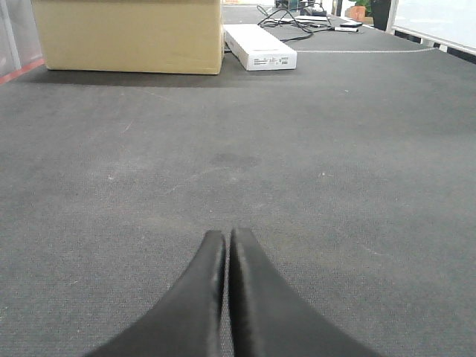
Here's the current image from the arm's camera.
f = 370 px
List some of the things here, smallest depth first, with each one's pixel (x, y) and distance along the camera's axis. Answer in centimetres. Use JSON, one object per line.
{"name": "cardboard box", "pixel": [185, 36], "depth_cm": 92.4}
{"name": "white rectangular box", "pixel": [256, 49], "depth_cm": 104.1}

